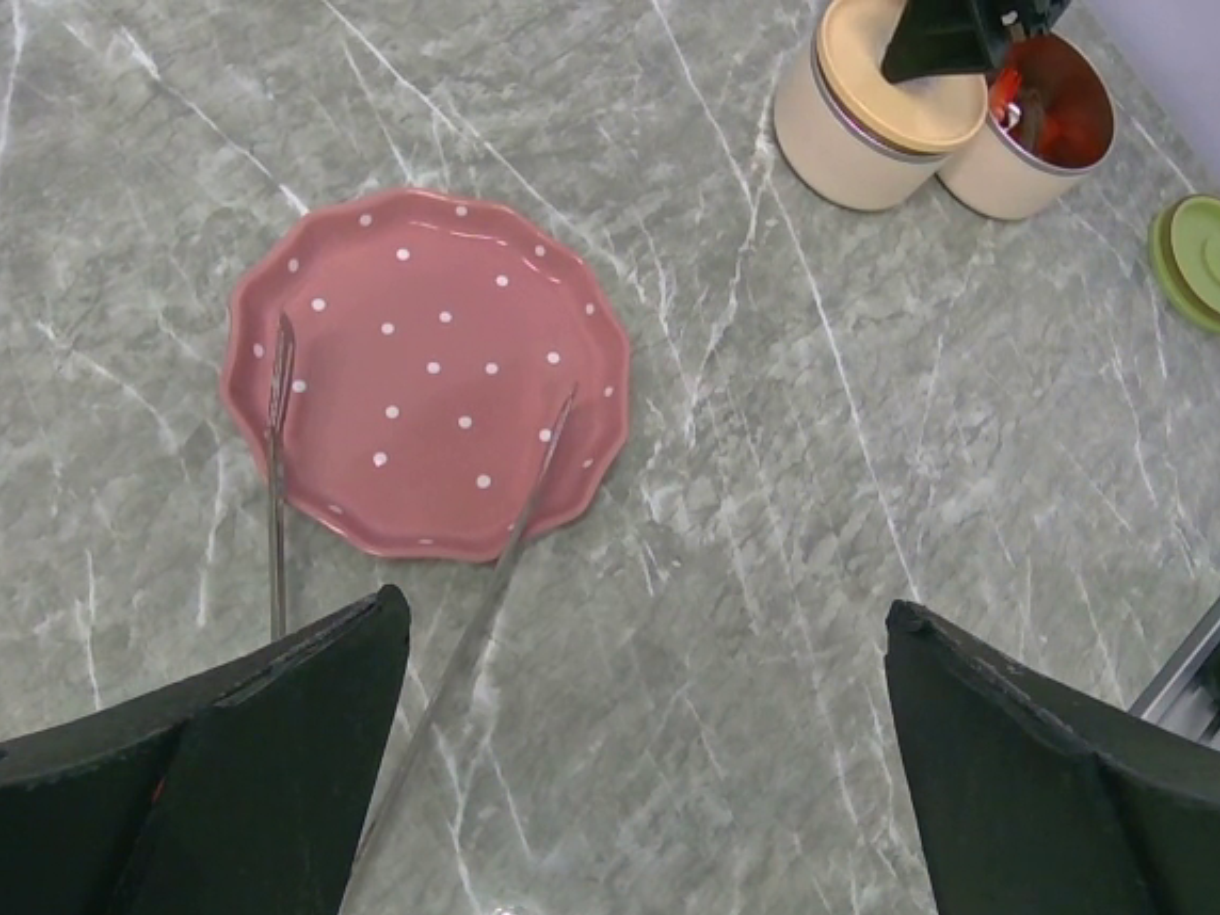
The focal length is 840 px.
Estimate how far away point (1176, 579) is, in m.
0.571
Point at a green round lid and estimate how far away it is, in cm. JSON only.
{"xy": [1218, 250], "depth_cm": 64.3}
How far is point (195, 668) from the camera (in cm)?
36.9
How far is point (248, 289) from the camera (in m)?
0.392
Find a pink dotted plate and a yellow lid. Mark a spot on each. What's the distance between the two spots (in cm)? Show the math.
Pink dotted plate: at (451, 325), depth ~ 43.4 cm
Yellow lid: at (924, 116), depth ~ 49.4 cm
Gap across the image ~ 29.9 cm
Depth gap = 49.4 - 43.4 = 6.0 cm
Distance = sqrt(gap across the image**2 + depth gap**2) = sqrt(29.9**2 + 6.0**2) = 30.5 cm
